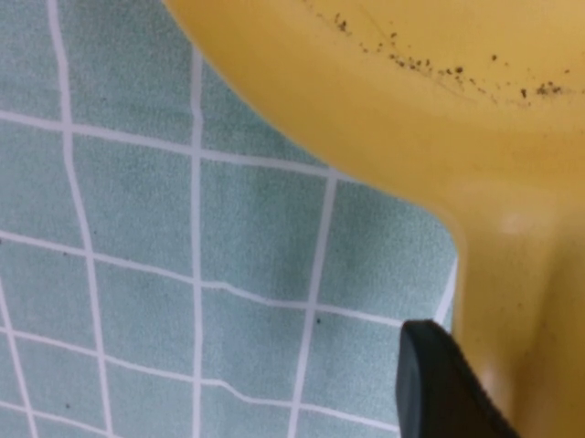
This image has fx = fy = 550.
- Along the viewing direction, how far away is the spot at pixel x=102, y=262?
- 21.1 centimeters.
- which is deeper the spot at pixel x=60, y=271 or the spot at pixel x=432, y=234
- The spot at pixel x=60, y=271.
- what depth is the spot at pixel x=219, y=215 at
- 18.7 centimeters.
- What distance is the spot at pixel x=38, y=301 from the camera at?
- 22.9 centimeters.
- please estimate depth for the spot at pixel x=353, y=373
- 20.9 centimeters.
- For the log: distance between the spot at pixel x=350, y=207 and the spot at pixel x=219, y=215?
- 4.5 centimeters.
